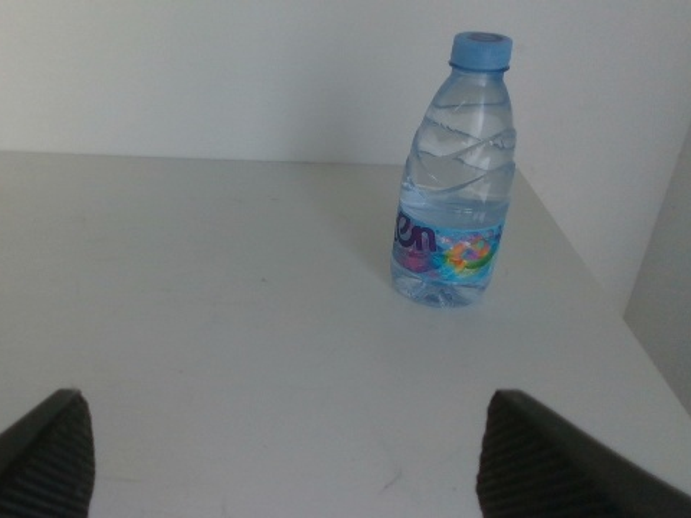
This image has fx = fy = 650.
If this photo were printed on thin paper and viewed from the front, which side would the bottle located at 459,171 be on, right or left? right
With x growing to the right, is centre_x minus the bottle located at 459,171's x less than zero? yes
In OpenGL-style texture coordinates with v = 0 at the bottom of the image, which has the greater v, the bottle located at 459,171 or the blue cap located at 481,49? the blue cap
